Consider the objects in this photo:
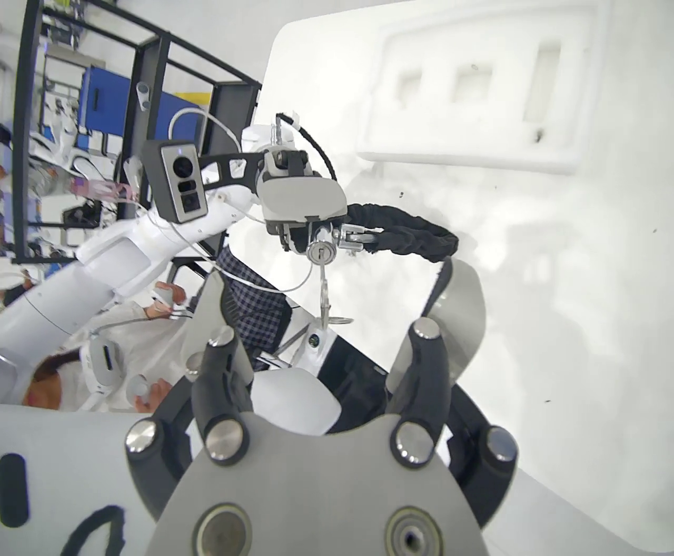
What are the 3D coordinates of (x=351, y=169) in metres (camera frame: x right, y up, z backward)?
(0.041, 0.185, -0.477)

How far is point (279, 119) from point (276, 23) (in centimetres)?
176.8

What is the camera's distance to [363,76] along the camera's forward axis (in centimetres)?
44.6

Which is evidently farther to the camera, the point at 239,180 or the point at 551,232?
the point at 551,232

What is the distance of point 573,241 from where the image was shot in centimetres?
28.7

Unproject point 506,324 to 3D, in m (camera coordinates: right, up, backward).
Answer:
(0.245, -0.079, -0.335)

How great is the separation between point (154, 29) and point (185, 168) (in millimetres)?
873

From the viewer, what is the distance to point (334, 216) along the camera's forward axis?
0.170m

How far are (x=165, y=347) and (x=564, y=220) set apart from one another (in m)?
0.980

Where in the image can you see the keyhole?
[321,254]

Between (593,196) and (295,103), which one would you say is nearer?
(593,196)

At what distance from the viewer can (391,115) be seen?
1.288 ft

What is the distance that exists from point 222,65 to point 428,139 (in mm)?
896

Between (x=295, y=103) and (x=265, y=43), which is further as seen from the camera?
(x=265, y=43)

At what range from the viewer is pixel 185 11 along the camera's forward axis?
2.223 m

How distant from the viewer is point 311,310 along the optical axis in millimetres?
549

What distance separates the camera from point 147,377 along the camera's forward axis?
27.33 inches

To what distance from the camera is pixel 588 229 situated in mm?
277
